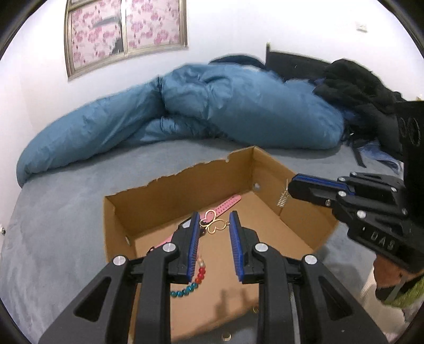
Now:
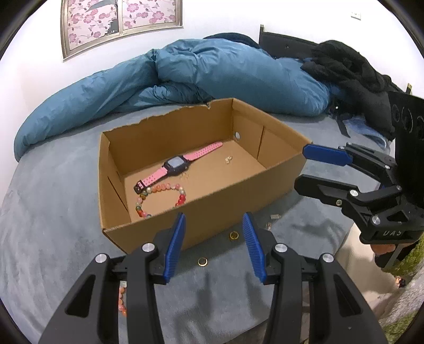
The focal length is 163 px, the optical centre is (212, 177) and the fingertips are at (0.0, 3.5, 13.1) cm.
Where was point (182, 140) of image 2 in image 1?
[197, 198]
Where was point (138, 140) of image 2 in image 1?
[148, 202]
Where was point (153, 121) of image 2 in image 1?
[163, 182]
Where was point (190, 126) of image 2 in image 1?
[206, 183]
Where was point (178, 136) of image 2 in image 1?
[192, 195]
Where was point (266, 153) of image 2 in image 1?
[289, 211]
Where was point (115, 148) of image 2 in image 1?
[122, 211]
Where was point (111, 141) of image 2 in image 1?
[116, 206]
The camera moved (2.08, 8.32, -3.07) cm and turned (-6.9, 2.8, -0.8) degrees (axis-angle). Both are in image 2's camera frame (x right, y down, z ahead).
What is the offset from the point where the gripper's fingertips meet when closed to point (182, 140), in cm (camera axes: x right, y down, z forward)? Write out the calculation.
Match in image 1: (197, 198)
Lens distortion: small
With the camera's turn undone = (197, 198) rotated by (6.9, -2.8, 0.8) degrees = (189, 178)
Shift in y = 178 − 140 = 38 px
Pixels from centre = 178 − 177 = 1 px
Depth = (focal length × move down − pixels from centre × move ahead) / shift = (163 × 8.32 − 1 × (-3.07)) / 38 = (1356.16 − (-3.07)) / 38 = 1359.23 / 38 = 35.8 cm
Right of the camera ≈ -6.6 cm
Down from the camera ≈ -8.5 cm
Offset = (right, down, depth) − fingertips = (-6.6, -8.5, 35.8) − (0.0, 3.5, 13.1) = (-6.6, -12.0, 22.7) cm
Would closing now pinch that exact spot? no
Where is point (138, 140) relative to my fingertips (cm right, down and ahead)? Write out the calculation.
Match in image 1: (148, 202)
Lens distortion: too large to triangulate
Depth by eye ≈ 29.5 cm
Right of the camera ≈ -14.6 cm
Down from the camera ≈ -7.5 cm
Offset = (right, down, depth) − fingertips = (-14.6, -7.5, 29.5) − (0.0, 3.5, 13.1) = (-14.6, -11.0, 16.4) cm
Would closing now pinch that exact spot? no
